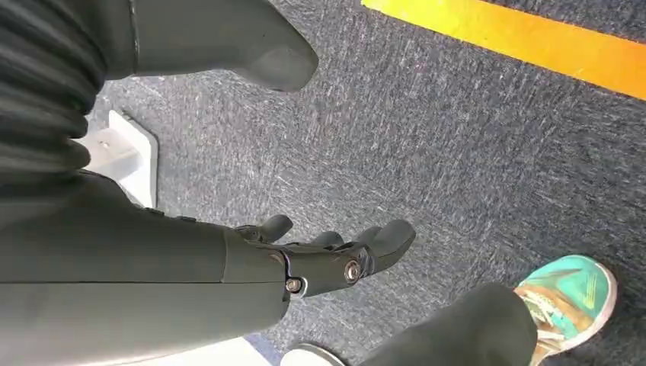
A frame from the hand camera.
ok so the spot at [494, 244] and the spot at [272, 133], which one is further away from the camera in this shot the spot at [272, 133]
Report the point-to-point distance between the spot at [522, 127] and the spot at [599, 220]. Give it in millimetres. approximately 196mm
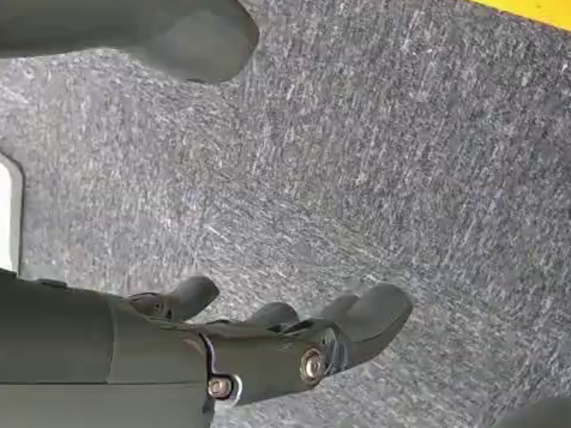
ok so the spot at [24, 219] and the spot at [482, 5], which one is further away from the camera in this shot the spot at [24, 219]
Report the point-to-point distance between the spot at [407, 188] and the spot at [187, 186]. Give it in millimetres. approximately 413mm
